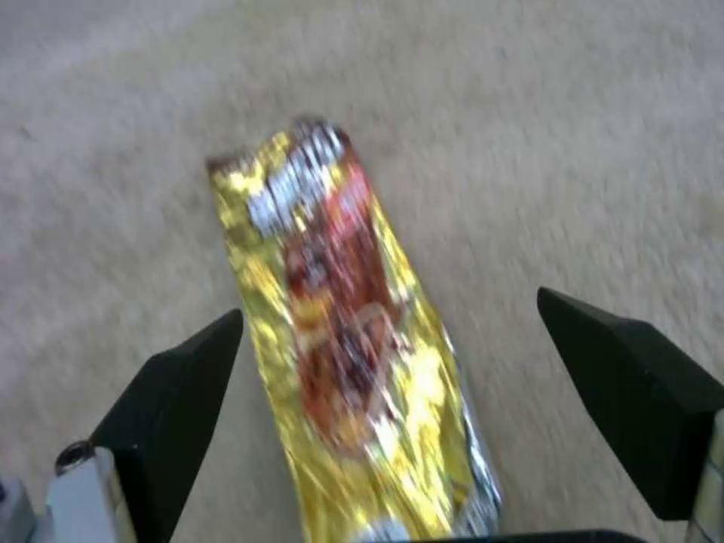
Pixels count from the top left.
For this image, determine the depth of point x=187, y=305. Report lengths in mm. Point x=187, y=305 lies at roughly 172 mm from the camera.
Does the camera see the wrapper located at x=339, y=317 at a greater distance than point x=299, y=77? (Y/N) N
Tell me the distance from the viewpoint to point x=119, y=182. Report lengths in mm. The estimated depth of point x=119, y=182 from the camera is 207 mm.
